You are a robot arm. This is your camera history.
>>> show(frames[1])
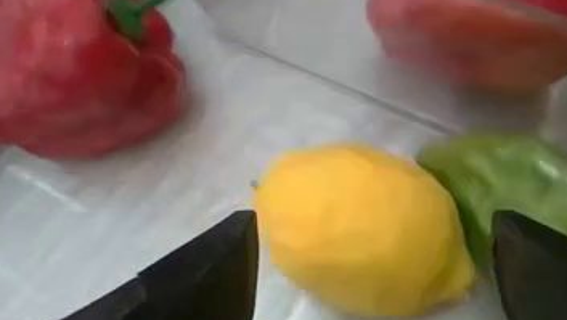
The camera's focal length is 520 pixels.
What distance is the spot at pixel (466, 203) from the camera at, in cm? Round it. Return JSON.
{"estimate_cm": 16}
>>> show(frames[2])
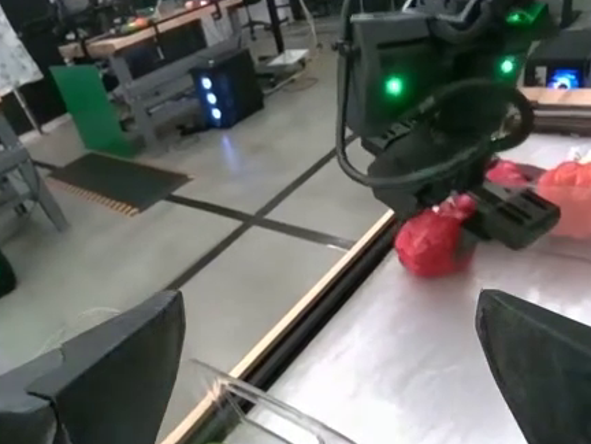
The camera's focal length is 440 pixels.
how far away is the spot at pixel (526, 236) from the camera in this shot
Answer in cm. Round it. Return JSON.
{"estimate_cm": 35}
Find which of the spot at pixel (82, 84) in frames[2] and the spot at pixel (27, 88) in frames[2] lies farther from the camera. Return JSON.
{"estimate": "spot at pixel (27, 88) in frames[2]"}
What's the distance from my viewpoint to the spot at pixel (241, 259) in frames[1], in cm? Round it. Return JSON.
{"estimate_cm": 9}
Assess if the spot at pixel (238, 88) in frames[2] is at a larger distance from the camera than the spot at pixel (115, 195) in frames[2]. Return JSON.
{"estimate": true}
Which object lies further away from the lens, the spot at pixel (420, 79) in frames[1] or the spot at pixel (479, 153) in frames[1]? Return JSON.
{"estimate": "spot at pixel (420, 79) in frames[1]"}
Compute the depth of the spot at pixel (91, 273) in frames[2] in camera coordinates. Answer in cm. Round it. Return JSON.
{"estimate_cm": 228}
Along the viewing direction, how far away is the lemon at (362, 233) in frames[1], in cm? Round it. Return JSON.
{"estimate_cm": 14}
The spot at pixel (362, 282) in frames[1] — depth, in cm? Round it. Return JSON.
{"estimate_cm": 15}
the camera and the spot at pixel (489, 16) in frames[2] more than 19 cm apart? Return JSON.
{"estimate": true}
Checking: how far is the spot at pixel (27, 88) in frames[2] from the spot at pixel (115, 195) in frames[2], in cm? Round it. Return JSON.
{"estimate_cm": 236}
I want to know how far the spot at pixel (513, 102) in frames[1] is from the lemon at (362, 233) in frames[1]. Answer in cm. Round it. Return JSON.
{"estimate_cm": 9}
